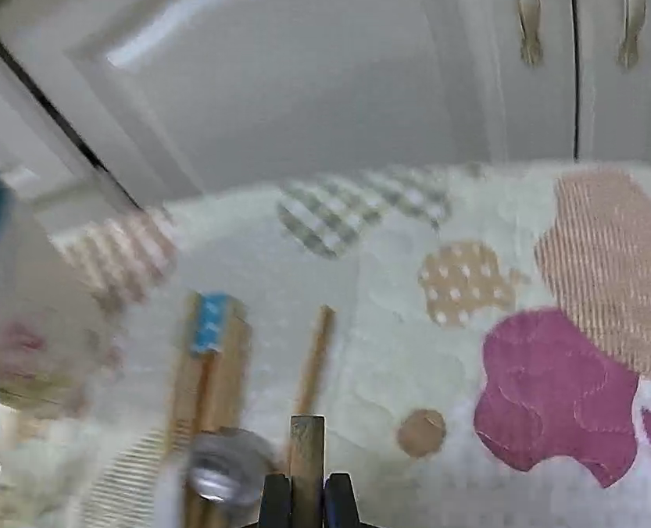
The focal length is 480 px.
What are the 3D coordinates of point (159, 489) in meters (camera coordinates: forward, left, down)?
(0.181, 0.071, 0.095)

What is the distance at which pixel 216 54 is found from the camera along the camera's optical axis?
1.126 feet

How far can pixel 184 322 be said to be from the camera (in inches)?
10.53

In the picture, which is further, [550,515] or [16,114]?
[16,114]

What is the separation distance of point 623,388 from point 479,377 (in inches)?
2.56

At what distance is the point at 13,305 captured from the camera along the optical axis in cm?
20.5

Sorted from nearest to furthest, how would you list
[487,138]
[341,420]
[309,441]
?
[309,441] < [341,420] < [487,138]

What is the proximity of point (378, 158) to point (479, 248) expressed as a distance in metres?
0.191

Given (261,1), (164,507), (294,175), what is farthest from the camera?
(294,175)

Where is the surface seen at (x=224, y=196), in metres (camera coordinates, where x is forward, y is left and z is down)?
(0.326, 0.068, -0.048)

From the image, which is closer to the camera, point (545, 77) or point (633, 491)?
point (633, 491)

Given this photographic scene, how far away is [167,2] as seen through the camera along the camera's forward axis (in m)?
0.308

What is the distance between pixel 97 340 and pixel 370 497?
187 mm

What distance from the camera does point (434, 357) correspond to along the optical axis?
0.684 ft

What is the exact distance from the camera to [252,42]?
13.07 inches

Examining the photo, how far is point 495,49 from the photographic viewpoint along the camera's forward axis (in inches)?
11.95

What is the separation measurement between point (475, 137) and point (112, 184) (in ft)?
1.172

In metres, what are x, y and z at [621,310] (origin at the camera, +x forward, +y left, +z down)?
(0.193, -0.137, 0.014)

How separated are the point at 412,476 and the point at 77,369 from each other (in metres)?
0.197

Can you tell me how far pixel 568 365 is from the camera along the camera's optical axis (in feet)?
0.610

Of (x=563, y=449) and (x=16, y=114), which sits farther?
(x=16, y=114)

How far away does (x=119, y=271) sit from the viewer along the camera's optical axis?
0.317m

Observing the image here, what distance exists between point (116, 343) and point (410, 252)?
0.184 meters
